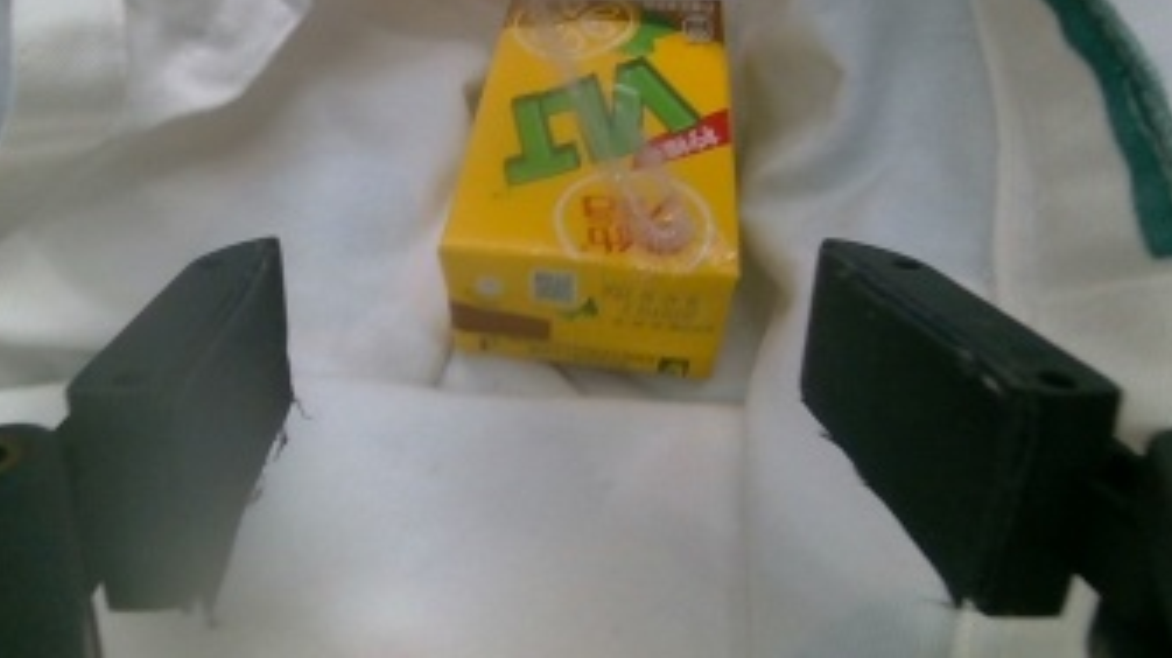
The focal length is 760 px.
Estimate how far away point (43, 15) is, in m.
0.169
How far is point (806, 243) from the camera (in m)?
0.173
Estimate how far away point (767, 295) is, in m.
0.184
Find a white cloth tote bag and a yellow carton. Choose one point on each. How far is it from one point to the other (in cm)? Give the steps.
White cloth tote bag: at (512, 509), depth ≈ 15.5 cm
Yellow carton: at (589, 236), depth ≈ 16.6 cm
Gap across the image ≈ 5.8 cm
Depth gap = 16.6 − 15.5 = 1.1 cm
Total distance = √(gap across the image² + depth gap²) = √(5.8² + 1.1²) = 5.9 cm
